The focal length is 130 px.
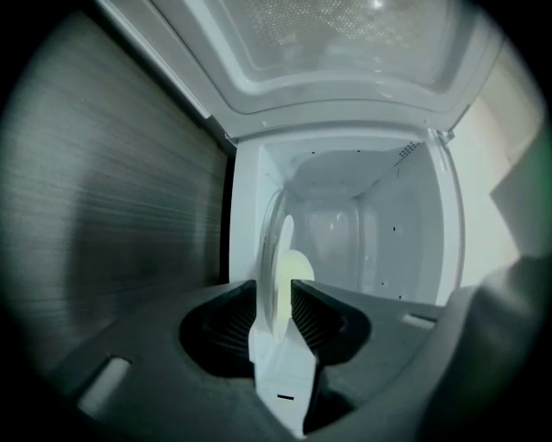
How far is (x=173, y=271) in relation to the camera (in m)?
0.078

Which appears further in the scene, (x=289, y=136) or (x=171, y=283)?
(x=289, y=136)

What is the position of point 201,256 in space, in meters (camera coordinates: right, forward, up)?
(-0.067, 0.104, -0.033)

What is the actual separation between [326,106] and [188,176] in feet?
0.408

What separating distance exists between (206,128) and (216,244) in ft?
0.383

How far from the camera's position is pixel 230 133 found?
113 mm

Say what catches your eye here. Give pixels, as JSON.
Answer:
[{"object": "dish", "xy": [288, 277]}]

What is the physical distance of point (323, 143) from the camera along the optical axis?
4.64 inches

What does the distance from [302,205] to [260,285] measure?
27.0cm

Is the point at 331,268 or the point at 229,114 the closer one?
the point at 229,114

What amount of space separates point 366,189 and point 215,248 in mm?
301

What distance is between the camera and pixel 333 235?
1.115 feet

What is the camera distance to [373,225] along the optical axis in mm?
246

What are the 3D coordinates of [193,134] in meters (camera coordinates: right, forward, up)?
(-0.071, 0.089, 0.074)

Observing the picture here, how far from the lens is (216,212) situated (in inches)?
4.93

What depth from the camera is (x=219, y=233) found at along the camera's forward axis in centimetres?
12.8

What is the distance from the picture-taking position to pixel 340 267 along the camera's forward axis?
0.325 meters
